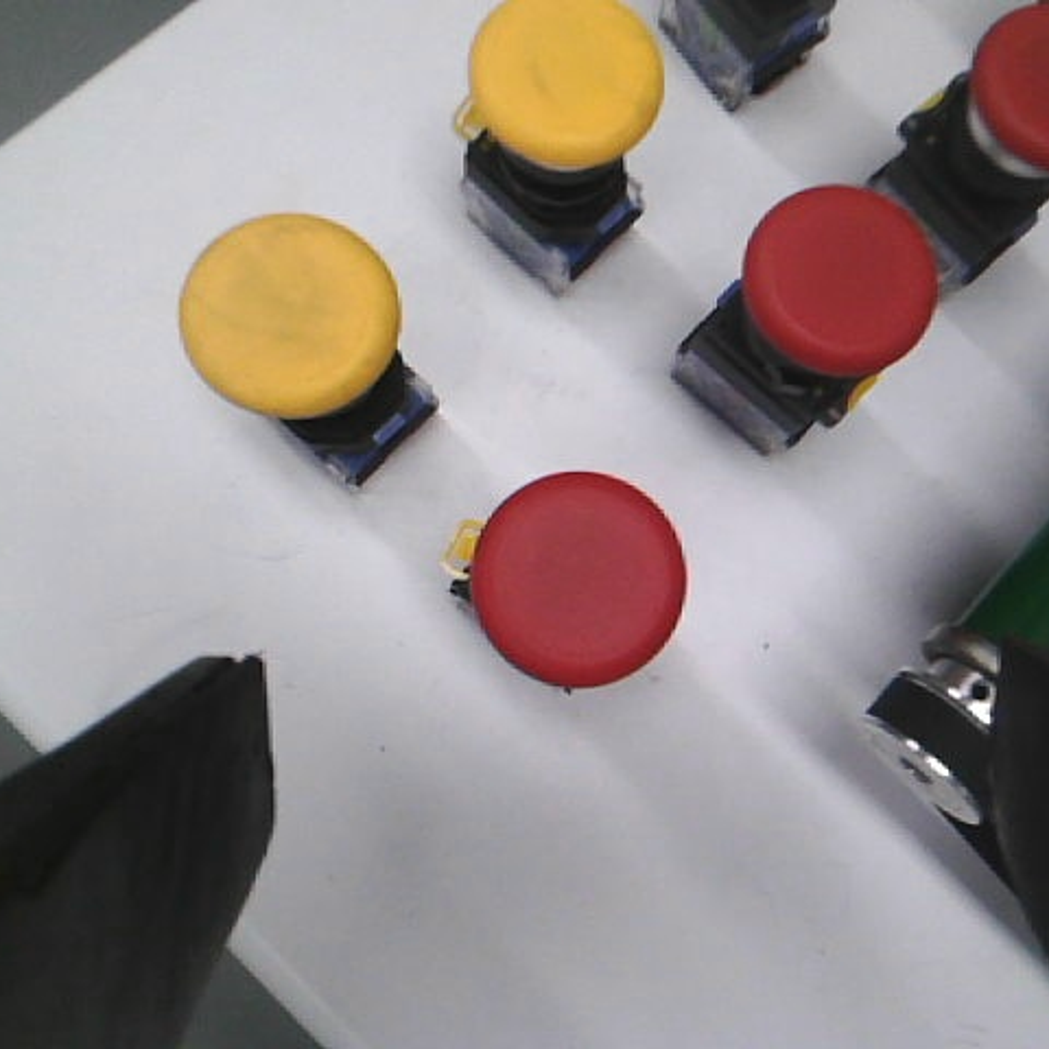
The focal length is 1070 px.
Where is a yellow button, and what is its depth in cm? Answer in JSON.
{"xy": [291, 304], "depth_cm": 19.3}
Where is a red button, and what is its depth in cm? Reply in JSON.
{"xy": [578, 573], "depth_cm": 19.0}
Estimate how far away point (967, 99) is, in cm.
23.6
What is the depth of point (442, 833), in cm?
24.9
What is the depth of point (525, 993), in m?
0.245
